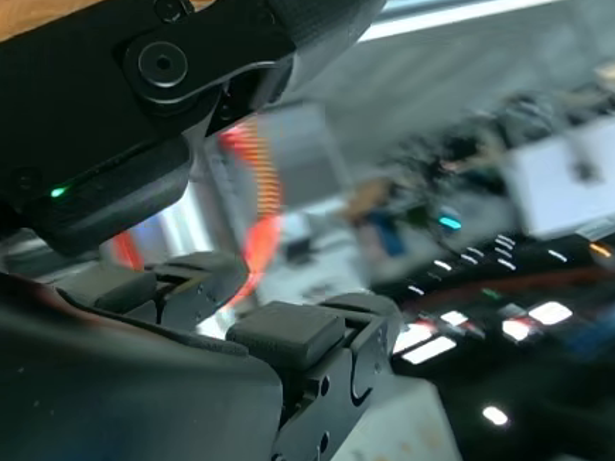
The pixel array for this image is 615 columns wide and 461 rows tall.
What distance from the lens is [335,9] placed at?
9.6 cm

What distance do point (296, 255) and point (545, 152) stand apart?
208.9 cm

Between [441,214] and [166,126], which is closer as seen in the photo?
[166,126]

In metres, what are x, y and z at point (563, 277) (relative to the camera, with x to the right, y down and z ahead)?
(2.248, 0.414, 5.006)

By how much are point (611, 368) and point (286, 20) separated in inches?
181.92

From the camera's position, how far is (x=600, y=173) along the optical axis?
60.70 inches

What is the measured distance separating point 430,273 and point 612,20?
7.961 ft

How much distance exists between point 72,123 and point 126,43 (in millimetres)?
15

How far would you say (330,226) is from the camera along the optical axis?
3629mm

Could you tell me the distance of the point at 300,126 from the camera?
3525mm

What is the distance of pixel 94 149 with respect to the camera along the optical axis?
0.251ft

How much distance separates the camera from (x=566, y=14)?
3.79m

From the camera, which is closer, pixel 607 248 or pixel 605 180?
pixel 605 180

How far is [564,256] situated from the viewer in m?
5.03

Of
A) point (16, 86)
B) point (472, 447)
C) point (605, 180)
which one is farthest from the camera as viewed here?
point (472, 447)

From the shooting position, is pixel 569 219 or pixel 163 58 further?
pixel 569 219

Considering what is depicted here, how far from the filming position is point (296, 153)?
3.50 metres

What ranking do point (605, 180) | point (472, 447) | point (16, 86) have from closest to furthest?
point (16, 86)
point (605, 180)
point (472, 447)

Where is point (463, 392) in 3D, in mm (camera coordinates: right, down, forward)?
(1211, 1264, 4457)

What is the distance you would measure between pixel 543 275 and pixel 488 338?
77.8 centimetres

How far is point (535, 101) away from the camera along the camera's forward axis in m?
4.88

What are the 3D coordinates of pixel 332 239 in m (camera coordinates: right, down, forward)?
(0.161, 0.058, 3.645)

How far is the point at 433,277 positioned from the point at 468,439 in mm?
1518
